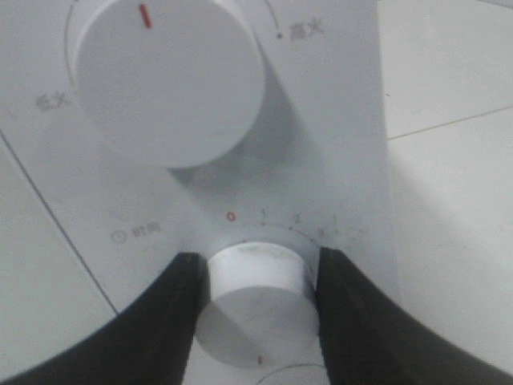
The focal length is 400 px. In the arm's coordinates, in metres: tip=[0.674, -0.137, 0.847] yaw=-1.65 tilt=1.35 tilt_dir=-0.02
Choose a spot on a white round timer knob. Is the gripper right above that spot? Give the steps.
White round timer knob: pixel (252, 299)
Going straight down, the gripper lands at: (256, 280)
Error right in the picture ~ 0.001 m
Error up in the picture ~ -0.012 m
Picture right, in the arm's axes = (cos(yaw), sin(yaw)) = (cos(-1.65), sin(-1.65)) = (-0.079, -0.997)
Picture up, in the arm's axes = (-sin(yaw), cos(yaw)) = (0.997, -0.079)
Move = error right * picture right + error up * picture up = 0.001 * (-0.079, -0.997) + (-0.012) * (0.997, -0.079) = (-0.012, 0.000) m
Goal = tip + move = (0.674, -0.137) + (-0.012, 0.000) = (0.662, -0.137) m
Length of the move = sqrt((-0.012)**2 + 0.000**2) = 0.012 m
Lined up (within 0.02 m)? 0.012 < 0.02, so yes
